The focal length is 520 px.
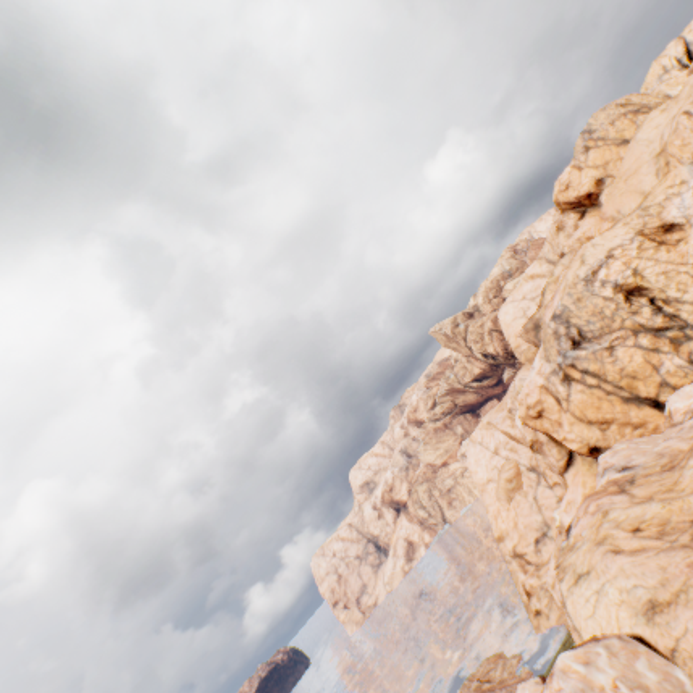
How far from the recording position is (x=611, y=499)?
2722cm

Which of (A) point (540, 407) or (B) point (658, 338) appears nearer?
(B) point (658, 338)

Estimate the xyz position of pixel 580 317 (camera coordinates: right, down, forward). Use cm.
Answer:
(2081, -280, 4610)

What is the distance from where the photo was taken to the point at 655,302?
4197 cm

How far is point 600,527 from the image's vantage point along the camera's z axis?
25.7m

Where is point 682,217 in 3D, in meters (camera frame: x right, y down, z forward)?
(28.18, -11.00, 43.08)

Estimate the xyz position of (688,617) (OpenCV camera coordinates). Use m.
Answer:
(12.62, 9.84, 20.14)

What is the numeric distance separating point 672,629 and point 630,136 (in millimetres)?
56520

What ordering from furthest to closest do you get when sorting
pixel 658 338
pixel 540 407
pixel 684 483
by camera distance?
pixel 540 407 → pixel 658 338 → pixel 684 483

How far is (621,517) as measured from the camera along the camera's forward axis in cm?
2551

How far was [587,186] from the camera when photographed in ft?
202

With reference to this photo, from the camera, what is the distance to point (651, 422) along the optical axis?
4381 cm

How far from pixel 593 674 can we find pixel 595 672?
3.4 inches

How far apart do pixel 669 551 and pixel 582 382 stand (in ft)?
85.6

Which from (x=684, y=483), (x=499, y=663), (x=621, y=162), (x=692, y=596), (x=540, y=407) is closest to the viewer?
(x=692, y=596)

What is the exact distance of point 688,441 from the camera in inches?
1135

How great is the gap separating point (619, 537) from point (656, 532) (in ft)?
5.13

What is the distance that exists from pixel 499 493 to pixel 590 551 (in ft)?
163

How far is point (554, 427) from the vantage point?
2033 inches

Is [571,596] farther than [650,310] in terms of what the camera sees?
No

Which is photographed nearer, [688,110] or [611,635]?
[611,635]

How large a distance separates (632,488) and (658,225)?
26.9 m

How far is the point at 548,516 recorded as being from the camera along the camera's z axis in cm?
6748
